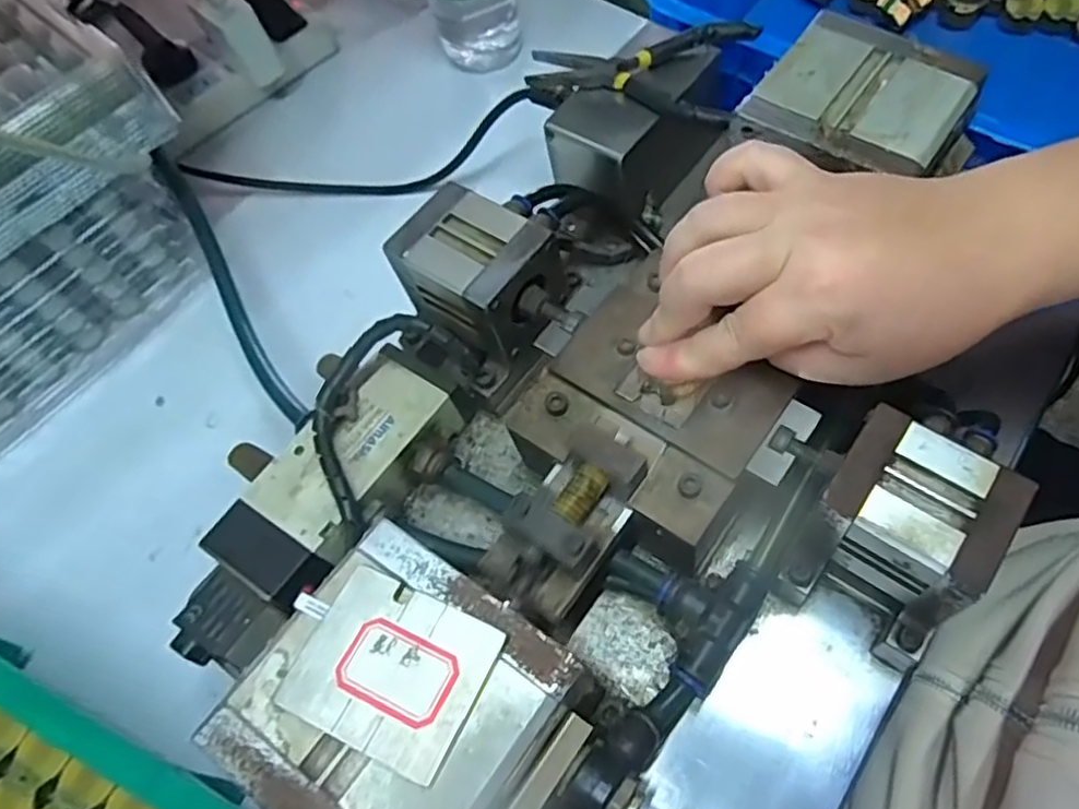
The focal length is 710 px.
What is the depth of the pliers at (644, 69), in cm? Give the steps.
Edge pixels: (528, 90), (730, 112)
Physical size across the line of sight ≈ 11.4 cm
Size in pixels = √((730 − 528)² + (112 − 90)²) = 203 px
Distance = focal length × physical size / size in pixels = 710 × 11.4 / 203 = 39.9 cm
